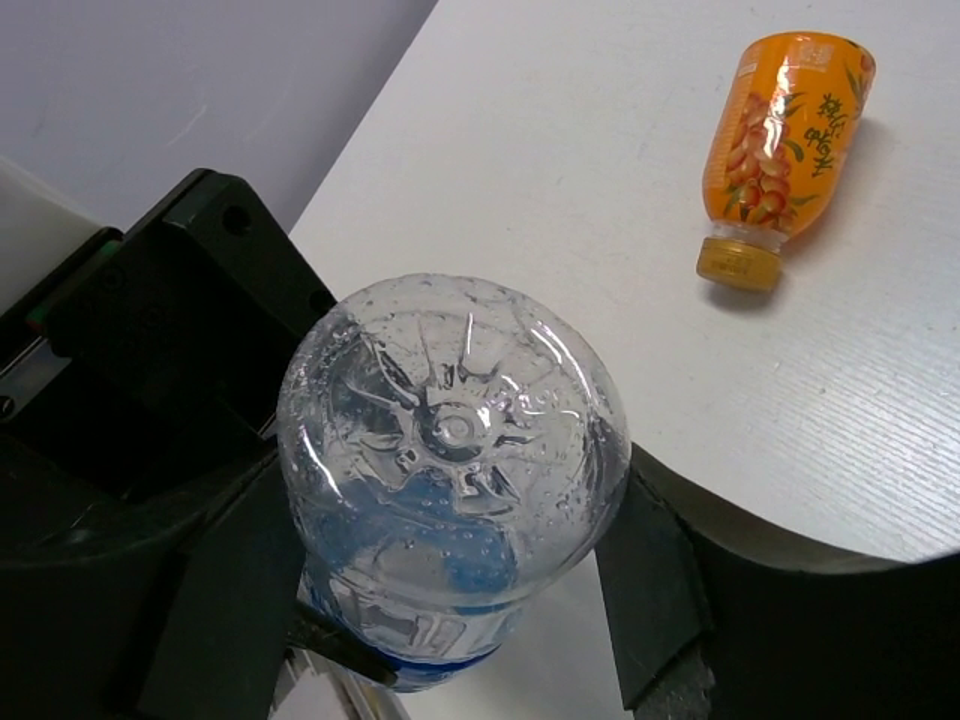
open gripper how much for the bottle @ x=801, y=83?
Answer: 6.2 cm
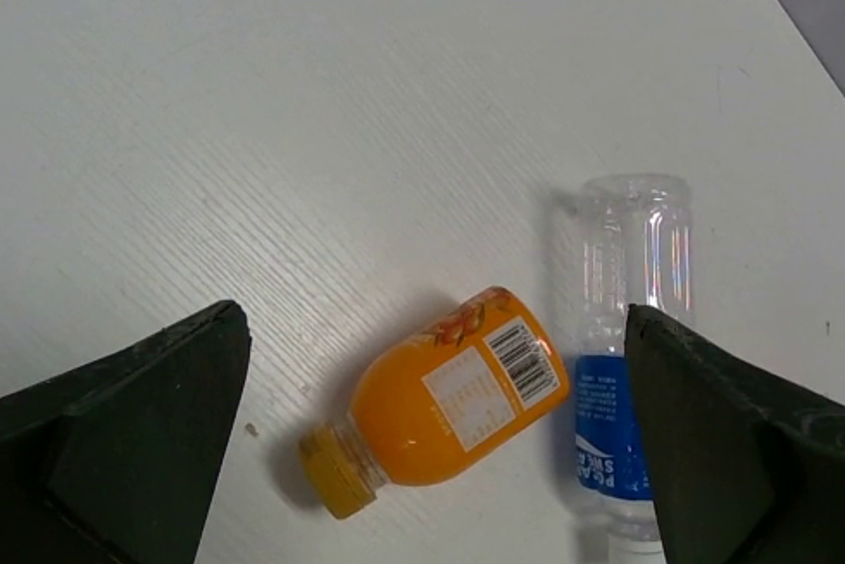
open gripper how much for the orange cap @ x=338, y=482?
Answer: 1.9 cm
